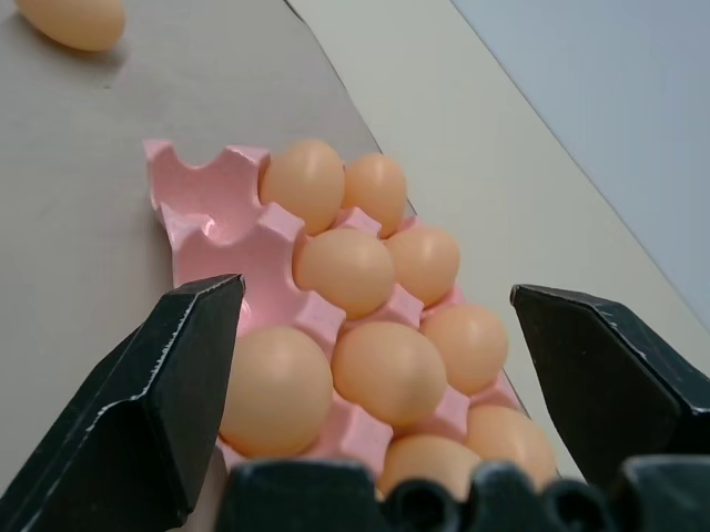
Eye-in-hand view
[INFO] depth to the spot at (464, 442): 169mm.
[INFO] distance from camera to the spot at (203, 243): 165mm.
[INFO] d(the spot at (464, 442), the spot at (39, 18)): 251mm.
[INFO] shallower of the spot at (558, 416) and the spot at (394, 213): The spot at (558, 416).
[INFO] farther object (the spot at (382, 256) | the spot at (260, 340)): The spot at (382, 256).
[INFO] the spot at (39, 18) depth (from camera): 186mm.
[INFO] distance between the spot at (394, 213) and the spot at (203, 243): 105mm.
